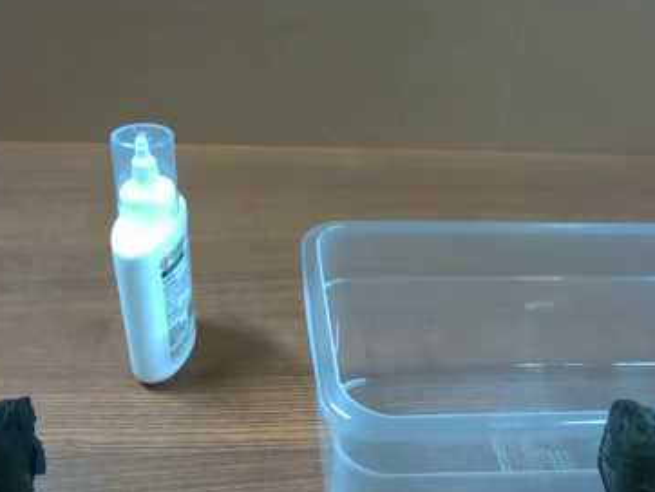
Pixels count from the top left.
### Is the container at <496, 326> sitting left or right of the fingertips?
right

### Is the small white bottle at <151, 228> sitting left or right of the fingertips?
left

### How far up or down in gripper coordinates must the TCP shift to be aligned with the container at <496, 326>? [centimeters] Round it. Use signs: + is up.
-13

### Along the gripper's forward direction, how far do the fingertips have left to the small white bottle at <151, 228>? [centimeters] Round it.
18

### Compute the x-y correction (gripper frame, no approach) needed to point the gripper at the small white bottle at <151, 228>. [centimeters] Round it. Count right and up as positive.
(-8, -6)

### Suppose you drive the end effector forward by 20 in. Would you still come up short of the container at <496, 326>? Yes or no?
No.

